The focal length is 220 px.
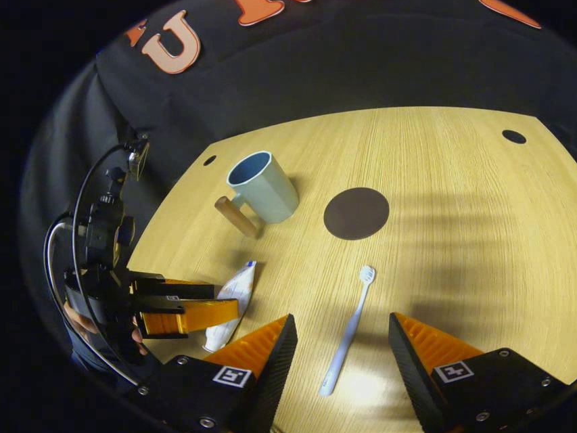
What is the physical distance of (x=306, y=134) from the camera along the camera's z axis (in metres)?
0.469

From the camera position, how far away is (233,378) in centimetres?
5.8

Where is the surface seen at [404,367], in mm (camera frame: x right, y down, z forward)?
(54, 85, 75)

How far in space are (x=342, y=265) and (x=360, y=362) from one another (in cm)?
12.0

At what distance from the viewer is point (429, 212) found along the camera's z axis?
0.224 metres

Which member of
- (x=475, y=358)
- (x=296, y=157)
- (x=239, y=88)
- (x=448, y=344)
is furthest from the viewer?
(x=239, y=88)

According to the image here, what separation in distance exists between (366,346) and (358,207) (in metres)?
0.187

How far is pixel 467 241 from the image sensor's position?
0.588ft

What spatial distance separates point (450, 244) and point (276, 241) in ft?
0.711

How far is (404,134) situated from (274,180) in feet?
0.816

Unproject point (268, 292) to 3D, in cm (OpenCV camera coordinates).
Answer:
(-2.7, 10.2, 25.3)

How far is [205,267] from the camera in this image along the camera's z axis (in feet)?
1.111

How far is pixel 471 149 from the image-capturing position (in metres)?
0.248

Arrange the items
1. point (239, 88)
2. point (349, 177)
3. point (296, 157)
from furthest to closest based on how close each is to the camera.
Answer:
point (239, 88), point (296, 157), point (349, 177)

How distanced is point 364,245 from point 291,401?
22.0 cm

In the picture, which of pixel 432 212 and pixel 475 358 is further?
pixel 432 212

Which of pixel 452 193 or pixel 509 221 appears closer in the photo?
pixel 509 221

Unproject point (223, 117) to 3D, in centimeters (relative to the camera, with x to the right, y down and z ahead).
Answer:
(-23.4, -38.4, 67.4)

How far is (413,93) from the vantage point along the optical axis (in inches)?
14.50

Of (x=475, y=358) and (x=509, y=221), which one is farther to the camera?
(x=509, y=221)

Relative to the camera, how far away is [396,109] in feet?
1.317

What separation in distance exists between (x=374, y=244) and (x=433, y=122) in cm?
31.2

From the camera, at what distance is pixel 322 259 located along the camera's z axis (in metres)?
0.250
